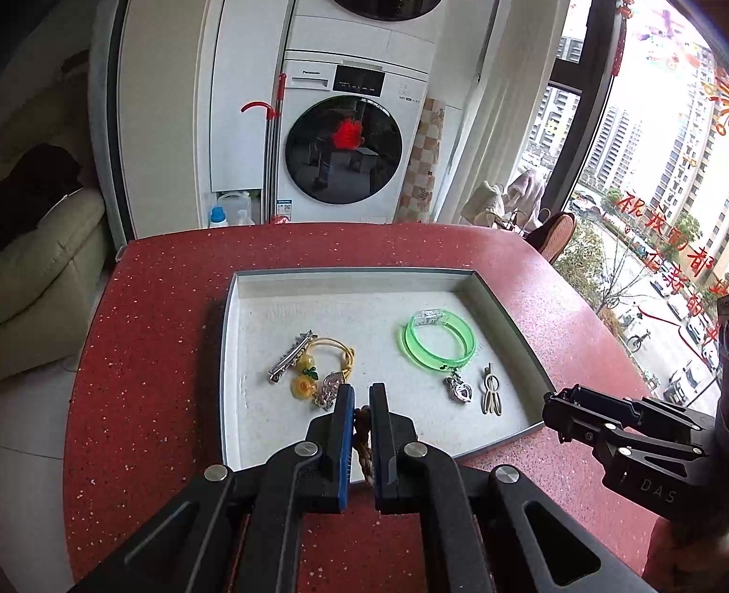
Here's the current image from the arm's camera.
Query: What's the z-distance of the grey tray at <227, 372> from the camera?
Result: It's about 20.6 cm away.
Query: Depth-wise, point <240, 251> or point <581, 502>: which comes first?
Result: Pretty sure it's point <581, 502>.
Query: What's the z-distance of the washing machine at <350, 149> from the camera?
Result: 111.8 cm or so.
